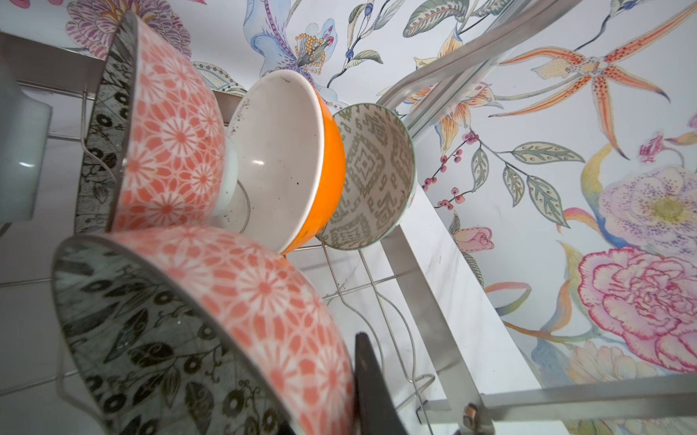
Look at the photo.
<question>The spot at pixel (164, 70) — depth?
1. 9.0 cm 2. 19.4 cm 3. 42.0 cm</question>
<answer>1. 9.0 cm</answer>
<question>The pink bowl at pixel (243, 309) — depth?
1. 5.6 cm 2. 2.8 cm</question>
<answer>1. 5.6 cm</answer>
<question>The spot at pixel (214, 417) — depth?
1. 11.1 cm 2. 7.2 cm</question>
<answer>1. 11.1 cm</answer>
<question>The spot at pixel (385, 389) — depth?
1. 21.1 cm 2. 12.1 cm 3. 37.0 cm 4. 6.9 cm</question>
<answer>4. 6.9 cm</answer>
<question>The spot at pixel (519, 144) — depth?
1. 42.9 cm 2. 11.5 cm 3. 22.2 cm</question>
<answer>1. 42.9 cm</answer>
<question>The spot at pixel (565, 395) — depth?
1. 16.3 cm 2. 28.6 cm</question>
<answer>1. 16.3 cm</answer>
